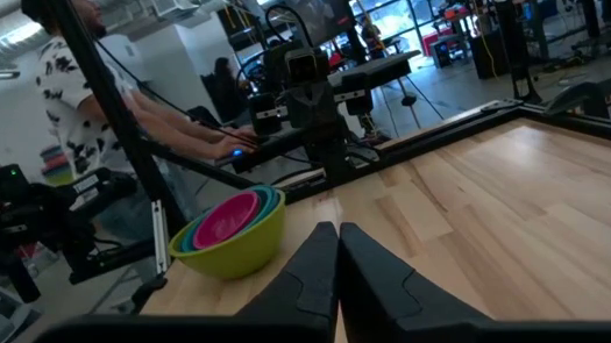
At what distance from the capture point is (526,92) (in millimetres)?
3449

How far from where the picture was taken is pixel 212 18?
4.963m

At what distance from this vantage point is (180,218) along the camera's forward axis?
78.3 cm

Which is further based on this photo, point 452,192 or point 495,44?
point 495,44

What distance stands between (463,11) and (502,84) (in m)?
1.345

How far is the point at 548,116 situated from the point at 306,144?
1.392 feet

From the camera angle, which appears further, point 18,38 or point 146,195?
point 18,38

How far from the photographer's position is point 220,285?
556mm

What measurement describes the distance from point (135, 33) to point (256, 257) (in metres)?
5.193

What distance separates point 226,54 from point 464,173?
4.907 meters

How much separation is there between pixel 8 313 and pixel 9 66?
11.936 feet

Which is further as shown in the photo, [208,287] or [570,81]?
[570,81]

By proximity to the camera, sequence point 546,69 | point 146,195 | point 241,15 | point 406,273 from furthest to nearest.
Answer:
point 241,15 → point 546,69 → point 146,195 → point 406,273

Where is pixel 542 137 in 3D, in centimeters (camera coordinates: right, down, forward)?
(37.6, -5.4, 60.3)

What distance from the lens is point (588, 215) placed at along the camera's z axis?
1.275 feet

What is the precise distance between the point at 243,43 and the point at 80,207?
460.0cm

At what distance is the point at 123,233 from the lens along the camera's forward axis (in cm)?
89.0

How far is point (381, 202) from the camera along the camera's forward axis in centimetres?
61.0

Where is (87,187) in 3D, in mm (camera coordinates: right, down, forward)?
(-503, 38, 864)

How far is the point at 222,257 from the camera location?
0.497m

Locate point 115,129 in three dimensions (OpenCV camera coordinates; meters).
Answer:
(-0.367, -0.081, 0.724)

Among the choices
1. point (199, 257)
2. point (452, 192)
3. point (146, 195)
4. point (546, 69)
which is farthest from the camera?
point (546, 69)

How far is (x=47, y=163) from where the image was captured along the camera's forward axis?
221.5 cm
